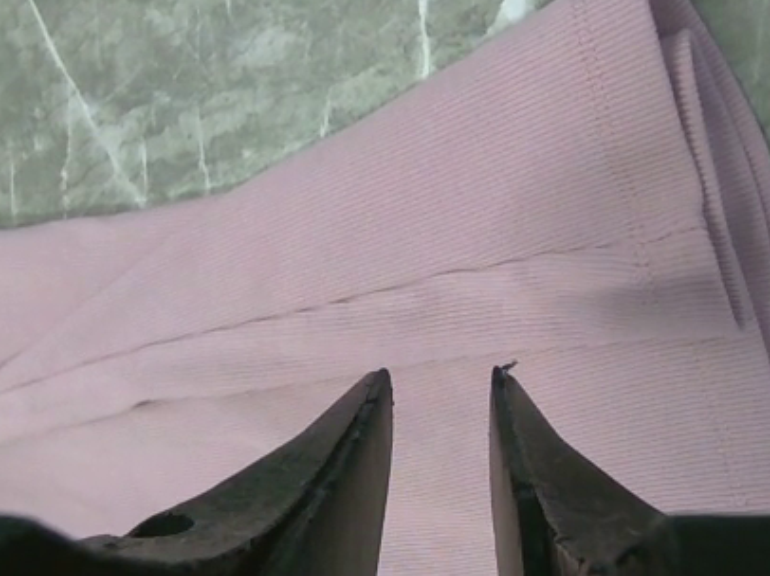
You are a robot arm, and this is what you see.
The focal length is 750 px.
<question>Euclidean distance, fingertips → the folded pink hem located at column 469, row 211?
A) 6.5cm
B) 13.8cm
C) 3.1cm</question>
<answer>A)</answer>
